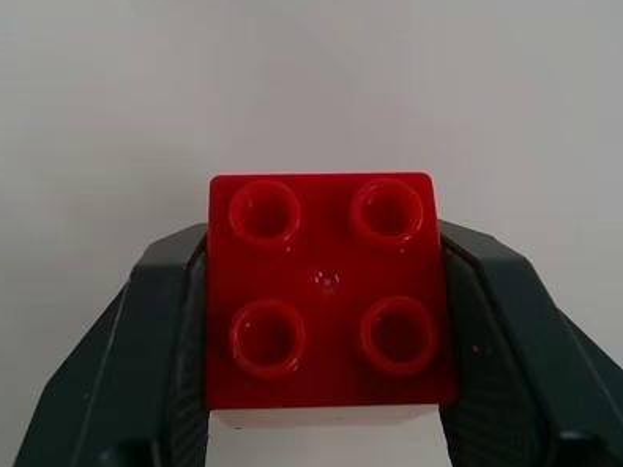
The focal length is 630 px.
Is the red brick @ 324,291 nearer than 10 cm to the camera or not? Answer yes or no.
yes
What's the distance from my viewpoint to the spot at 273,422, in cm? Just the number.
10
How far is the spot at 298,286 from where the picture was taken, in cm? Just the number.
8
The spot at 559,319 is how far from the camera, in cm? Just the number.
7
